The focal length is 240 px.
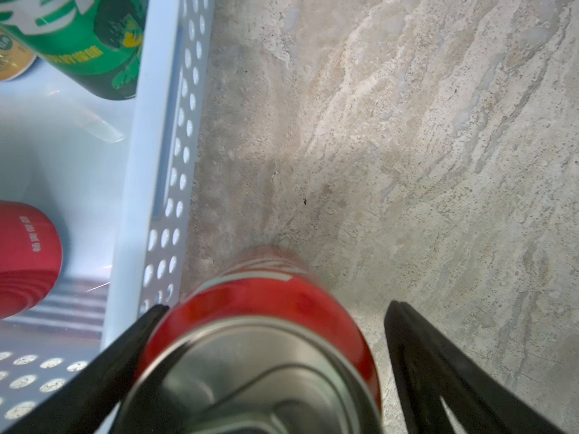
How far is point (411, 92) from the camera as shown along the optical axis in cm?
19.0

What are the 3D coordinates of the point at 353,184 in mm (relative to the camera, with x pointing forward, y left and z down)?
(177, -45, -21)

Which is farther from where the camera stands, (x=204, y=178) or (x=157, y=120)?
(x=204, y=178)

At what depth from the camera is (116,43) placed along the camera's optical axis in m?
0.119

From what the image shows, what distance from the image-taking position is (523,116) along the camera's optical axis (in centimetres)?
19.7

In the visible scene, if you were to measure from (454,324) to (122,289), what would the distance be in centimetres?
19.9

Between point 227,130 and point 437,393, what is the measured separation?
166mm

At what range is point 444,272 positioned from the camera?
0.177 meters

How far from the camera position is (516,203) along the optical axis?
189mm

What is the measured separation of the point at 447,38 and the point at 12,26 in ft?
0.879

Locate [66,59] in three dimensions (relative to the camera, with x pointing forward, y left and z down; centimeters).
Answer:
(11.4, 11.2, -7.3)

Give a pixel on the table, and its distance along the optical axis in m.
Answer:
(411, 150), 0.185 m

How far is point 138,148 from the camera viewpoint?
86 mm

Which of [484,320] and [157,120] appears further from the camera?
[484,320]

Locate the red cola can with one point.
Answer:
[253, 285]

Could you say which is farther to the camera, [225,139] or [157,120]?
[225,139]

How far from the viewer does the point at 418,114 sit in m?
0.189

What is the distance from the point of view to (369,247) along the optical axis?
174 millimetres
